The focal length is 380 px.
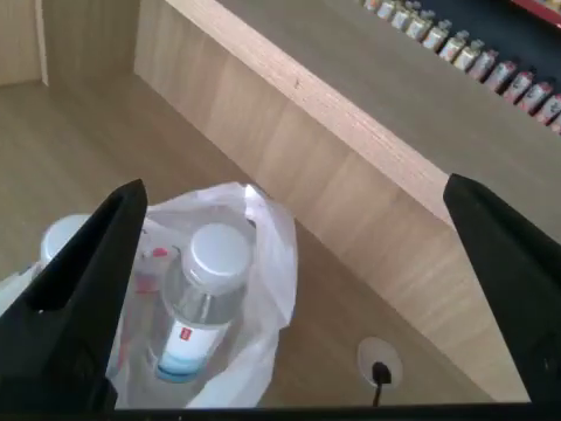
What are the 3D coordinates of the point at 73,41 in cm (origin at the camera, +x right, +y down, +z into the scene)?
(-29.7, -24.2, 52.9)

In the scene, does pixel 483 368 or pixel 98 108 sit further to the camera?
pixel 98 108

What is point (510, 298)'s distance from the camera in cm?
9.1

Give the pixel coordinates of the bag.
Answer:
(260, 230)

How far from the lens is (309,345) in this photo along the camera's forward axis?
16.43 inches

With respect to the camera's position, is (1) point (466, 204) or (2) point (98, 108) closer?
(1) point (466, 204)

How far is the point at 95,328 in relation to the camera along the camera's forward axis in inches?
3.17

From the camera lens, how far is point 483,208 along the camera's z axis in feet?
0.339

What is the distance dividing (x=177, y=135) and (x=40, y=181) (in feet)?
0.616

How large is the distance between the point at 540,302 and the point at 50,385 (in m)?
0.096

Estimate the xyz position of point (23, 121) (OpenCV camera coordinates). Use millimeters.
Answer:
(-316, -110, 453)

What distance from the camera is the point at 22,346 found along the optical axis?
0.064 m

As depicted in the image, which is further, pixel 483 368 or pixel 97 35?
pixel 97 35

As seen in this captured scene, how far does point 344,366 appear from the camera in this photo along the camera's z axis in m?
0.416

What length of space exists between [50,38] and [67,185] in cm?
23.3

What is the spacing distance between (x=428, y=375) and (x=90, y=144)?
490mm

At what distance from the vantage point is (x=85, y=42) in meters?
0.543

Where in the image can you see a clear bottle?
[202, 291]

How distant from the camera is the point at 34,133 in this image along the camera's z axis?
1.465 feet
